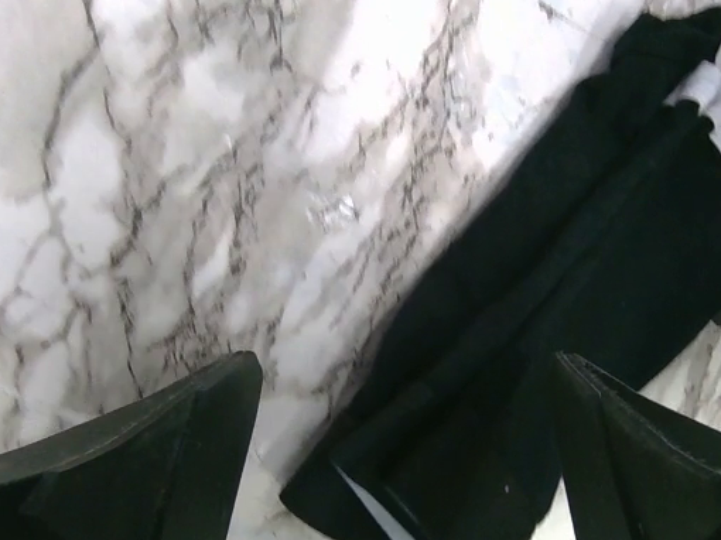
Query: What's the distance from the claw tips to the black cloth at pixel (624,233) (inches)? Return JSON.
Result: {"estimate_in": 3.6}
